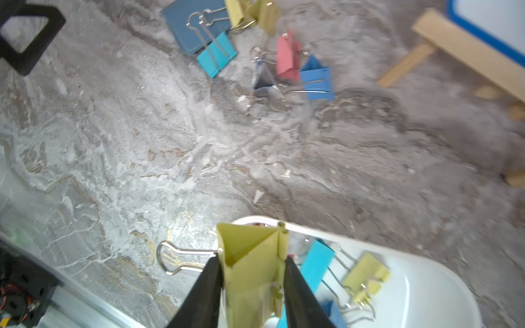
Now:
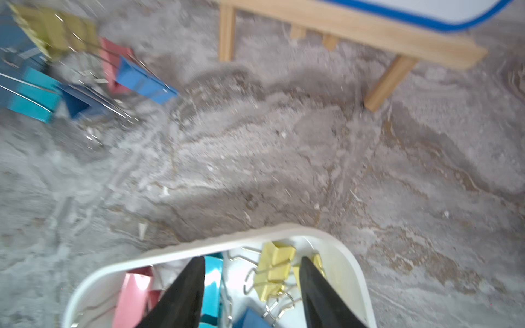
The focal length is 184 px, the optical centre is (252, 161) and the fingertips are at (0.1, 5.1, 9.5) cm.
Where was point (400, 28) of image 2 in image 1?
out of view
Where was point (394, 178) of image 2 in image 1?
[507, 257]
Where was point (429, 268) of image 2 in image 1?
out of view
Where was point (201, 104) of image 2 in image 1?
[344, 114]
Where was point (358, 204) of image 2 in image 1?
[461, 262]
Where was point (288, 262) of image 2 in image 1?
[382, 281]
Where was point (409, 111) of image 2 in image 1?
out of view
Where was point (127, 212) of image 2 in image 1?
[250, 176]
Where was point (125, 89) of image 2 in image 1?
[296, 79]
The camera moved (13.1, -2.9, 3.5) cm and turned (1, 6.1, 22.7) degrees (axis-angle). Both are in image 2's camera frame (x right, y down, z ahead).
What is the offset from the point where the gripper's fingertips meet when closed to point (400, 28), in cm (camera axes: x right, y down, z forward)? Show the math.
In image 1: out of view, so can't triangulate
Depth: about 13.4 cm
Right of the camera: about 10.9 cm
Down from the camera: about -9.1 cm
Offset = (right, down, depth) - fingertips = (10.9, -9.1, 13.4) - (0.1, 5.1, 9.5) = (10.8, -14.2, 3.9) cm
Would closing now pinch that exact spot? no
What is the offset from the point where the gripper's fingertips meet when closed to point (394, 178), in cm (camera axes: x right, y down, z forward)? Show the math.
In image 1: (507, 257)
Lens distortion: small
With the camera's turn undone = (507, 257) rotated by (-1, -6.1, -22.7) degrees = (473, 159)
Disparity in x = 473 - 394 = 79 px
Pixels from centre = 473 - 252 = 221 px
Depth = (focal length * move right - pixels from centre * move ahead) / disparity = (184 * 13.1 - 221 * 3.5) / 79 = (2410.4 - 773.5) / 79 = 1636.9 / 79 = 20.7 cm
Right of the camera: about 16.1 cm
Down from the camera: about 1.8 cm
Offset = (right, down, depth) - fingertips = (16.1, 1.8, 20.7) - (0.1, 5.1, 9.5) = (16.0, -3.3, 11.2) cm
Would closing now pinch that exact spot? no
